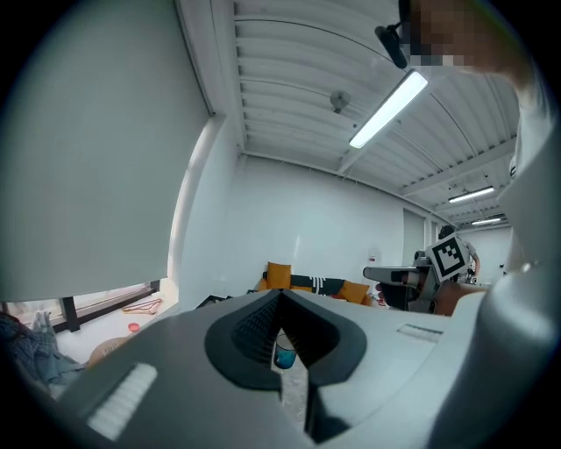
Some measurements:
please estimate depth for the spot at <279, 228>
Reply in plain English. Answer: Approximately 2.33 metres.
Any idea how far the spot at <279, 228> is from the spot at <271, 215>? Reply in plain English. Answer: Close to 0.27 metres.
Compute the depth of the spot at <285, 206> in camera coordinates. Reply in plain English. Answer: It's roughly 2.40 metres from the lens.
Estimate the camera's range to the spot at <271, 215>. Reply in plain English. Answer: The camera is 2.34 metres from the spot at <271, 215>.
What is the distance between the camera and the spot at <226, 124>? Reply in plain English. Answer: Looks like 1.44 metres.
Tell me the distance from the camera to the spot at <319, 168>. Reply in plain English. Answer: I'd say 2.49 metres.
